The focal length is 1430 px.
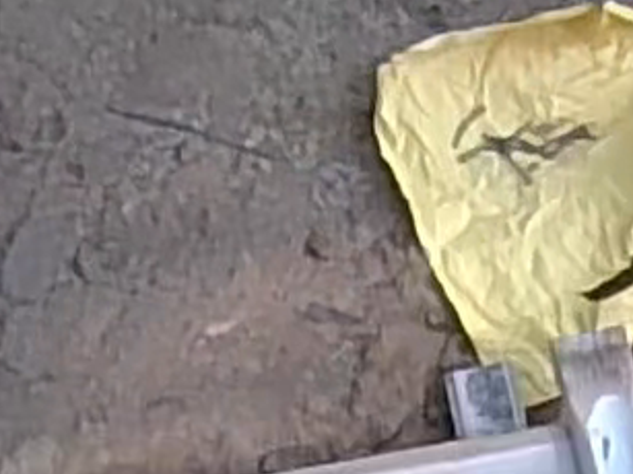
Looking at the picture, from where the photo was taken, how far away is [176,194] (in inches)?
26.01

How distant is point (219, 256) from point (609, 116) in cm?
19.8

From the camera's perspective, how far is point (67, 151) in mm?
671

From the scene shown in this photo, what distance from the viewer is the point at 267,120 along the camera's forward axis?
2.239 ft

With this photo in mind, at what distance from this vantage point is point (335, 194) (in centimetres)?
66.6

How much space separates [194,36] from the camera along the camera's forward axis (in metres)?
0.699

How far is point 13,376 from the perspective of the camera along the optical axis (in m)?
0.623

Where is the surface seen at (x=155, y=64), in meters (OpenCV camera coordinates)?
(-0.078, -0.083, 0.692)

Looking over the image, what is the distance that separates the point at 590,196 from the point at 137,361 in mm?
219

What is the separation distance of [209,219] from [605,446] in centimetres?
20.6

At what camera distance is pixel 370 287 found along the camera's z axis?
0.642 metres

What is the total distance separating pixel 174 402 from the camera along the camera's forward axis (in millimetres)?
620

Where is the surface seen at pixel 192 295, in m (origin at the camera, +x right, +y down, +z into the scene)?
(-0.054, 0.026, 0.639)

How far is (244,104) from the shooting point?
0.685m

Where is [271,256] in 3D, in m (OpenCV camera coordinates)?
(-0.020, 0.009, 0.649)
